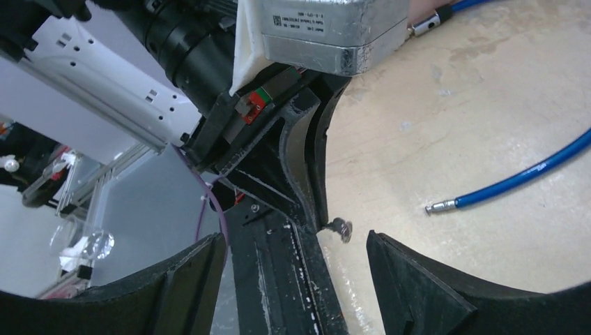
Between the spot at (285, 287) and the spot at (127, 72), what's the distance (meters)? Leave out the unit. 0.351
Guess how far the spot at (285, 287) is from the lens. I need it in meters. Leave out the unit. 0.403
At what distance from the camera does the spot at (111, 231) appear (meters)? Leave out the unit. 0.724
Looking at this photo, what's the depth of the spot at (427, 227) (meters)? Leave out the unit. 0.346
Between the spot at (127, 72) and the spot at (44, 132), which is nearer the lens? spot at (127, 72)
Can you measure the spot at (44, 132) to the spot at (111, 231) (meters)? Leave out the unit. 0.438
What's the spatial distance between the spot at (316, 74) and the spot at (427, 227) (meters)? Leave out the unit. 0.267
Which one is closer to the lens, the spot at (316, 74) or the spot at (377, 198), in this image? spot at (316, 74)
